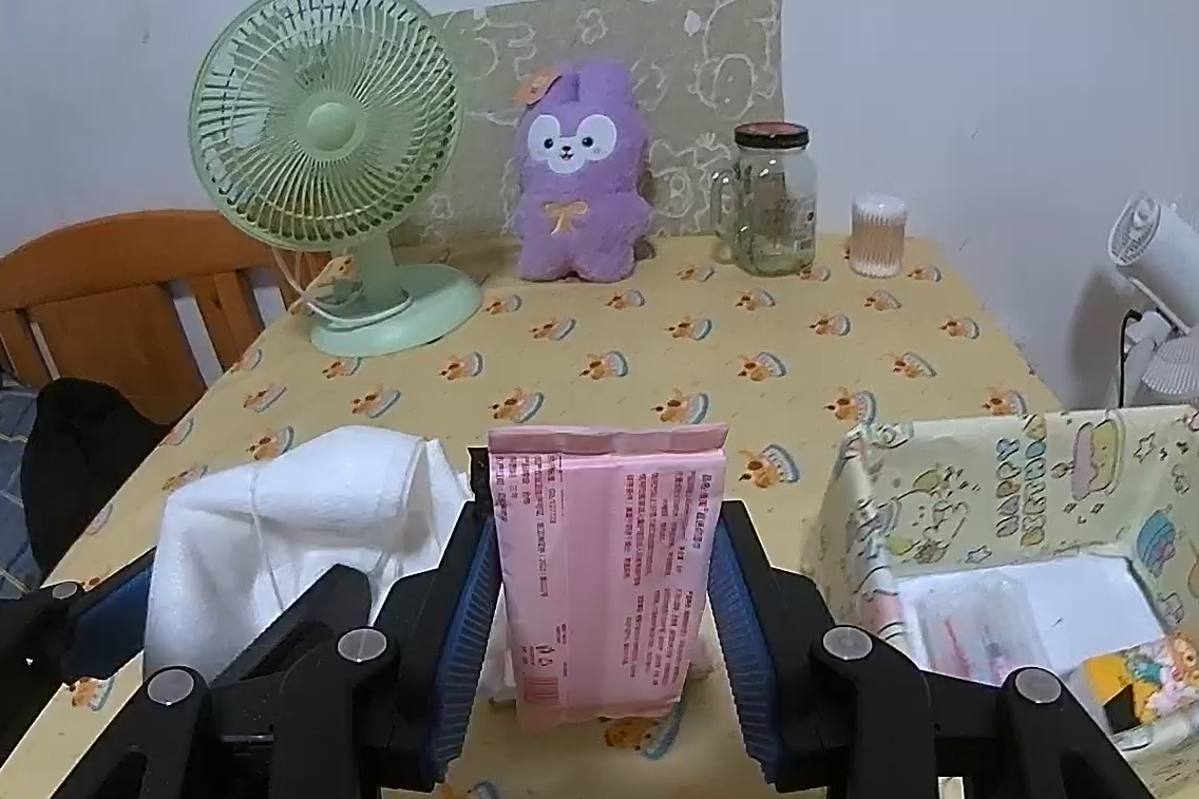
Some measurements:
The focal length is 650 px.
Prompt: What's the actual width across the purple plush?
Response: Approximately 4.7 inches.

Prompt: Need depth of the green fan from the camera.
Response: Approximately 16.0 inches.

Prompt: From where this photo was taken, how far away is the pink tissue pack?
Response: Approximately 4.2 inches.

